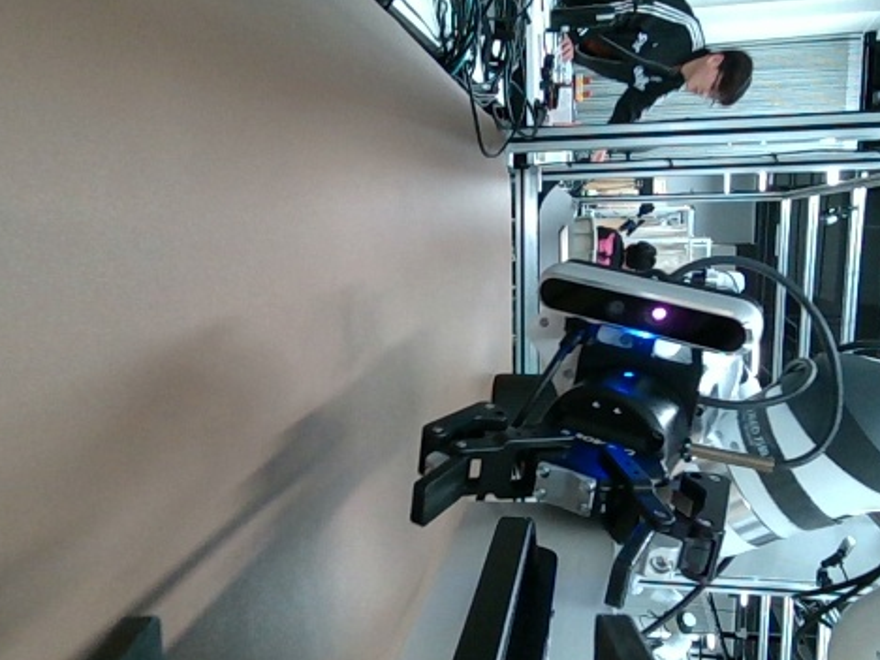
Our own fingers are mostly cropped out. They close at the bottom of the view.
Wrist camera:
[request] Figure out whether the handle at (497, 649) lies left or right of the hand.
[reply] Right
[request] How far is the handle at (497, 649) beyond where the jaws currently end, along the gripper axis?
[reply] 2.8 cm
